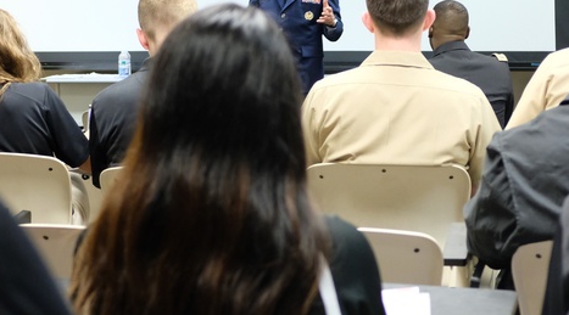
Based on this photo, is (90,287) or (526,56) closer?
(90,287)

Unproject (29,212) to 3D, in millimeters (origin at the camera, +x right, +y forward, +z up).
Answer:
(-777, 3196, -168)

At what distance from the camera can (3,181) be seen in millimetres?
3401

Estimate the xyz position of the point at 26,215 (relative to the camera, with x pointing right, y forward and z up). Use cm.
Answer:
(-74, 301, -17)

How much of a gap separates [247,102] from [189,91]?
0.27 ft

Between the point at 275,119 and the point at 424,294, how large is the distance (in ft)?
1.92

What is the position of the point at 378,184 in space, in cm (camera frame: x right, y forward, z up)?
(27, 298, -8)

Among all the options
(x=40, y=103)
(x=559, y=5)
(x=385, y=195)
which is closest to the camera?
(x=385, y=195)

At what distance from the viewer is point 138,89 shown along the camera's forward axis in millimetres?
3611

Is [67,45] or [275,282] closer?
[275,282]

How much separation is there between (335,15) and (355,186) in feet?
10.8

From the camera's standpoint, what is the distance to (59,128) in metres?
3.75

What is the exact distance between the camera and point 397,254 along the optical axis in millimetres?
2228

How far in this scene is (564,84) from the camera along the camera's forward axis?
3118 mm

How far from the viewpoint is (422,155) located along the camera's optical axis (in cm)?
327

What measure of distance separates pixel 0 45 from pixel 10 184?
21.2 inches

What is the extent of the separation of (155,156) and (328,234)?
0.27 m

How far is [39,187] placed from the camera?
11.1ft

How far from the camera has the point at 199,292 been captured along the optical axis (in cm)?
142

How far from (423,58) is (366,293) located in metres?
1.98

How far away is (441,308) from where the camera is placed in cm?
190

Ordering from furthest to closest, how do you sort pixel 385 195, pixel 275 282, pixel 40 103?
1. pixel 40 103
2. pixel 385 195
3. pixel 275 282

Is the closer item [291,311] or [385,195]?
[291,311]
